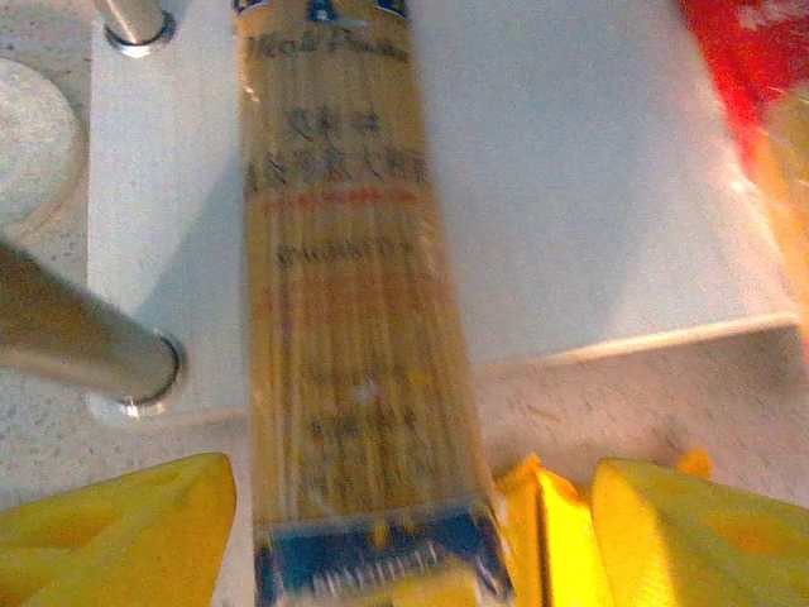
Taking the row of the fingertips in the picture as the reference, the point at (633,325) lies above it.
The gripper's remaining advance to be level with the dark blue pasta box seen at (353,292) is 3.0 inches.
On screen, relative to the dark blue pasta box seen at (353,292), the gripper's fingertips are lower.
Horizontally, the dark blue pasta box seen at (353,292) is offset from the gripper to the left.
